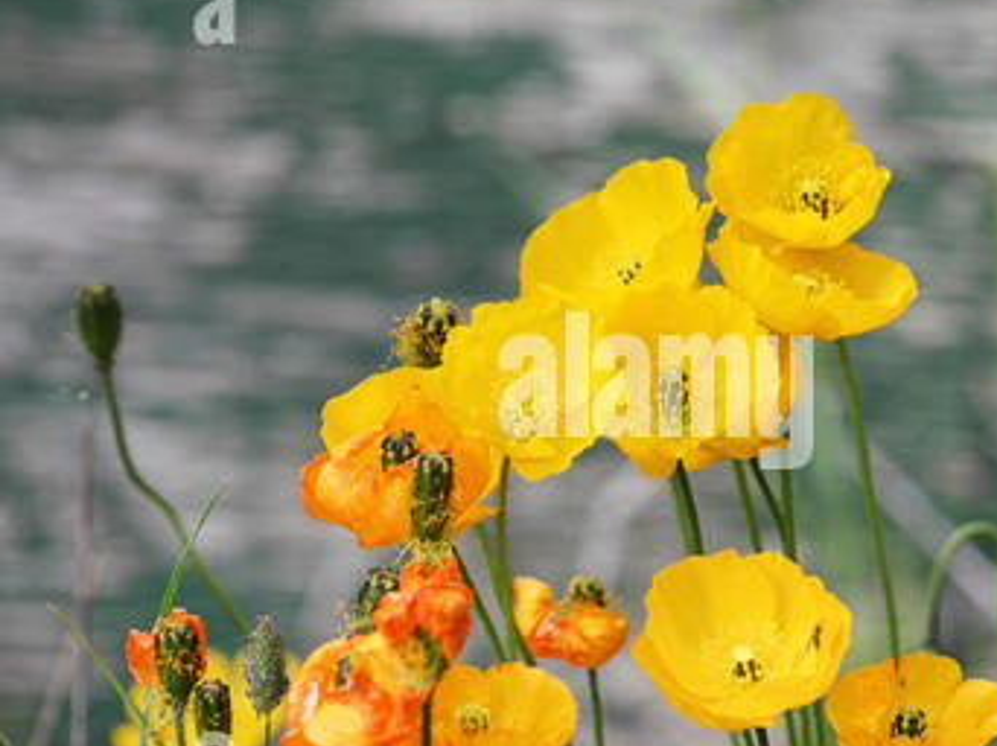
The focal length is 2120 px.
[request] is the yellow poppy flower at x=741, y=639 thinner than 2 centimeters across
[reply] No.
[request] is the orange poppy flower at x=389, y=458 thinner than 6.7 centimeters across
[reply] Yes.
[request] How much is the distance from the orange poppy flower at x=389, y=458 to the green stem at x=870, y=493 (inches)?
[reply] 4.4 inches.
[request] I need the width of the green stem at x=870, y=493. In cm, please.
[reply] 0.3 centimeters.
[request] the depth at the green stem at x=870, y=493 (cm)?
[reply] 48.9 centimeters.
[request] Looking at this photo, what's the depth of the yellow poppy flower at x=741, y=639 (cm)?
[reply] 50.5 centimeters.
